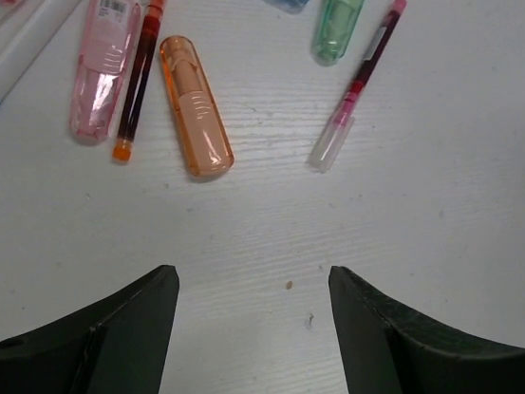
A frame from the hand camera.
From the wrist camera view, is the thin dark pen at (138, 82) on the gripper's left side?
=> yep
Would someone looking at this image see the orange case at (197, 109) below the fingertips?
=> Nope.
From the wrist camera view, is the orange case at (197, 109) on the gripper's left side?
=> yep
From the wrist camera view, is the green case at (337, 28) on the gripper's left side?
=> nope
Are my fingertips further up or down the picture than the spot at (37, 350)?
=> In the picture, the fingertips appear further up.
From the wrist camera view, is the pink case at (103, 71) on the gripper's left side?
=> yep
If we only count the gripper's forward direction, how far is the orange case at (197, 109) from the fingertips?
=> 11.0 centimeters along the approach axis.
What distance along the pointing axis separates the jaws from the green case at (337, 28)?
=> Around 17.8 centimeters to go.
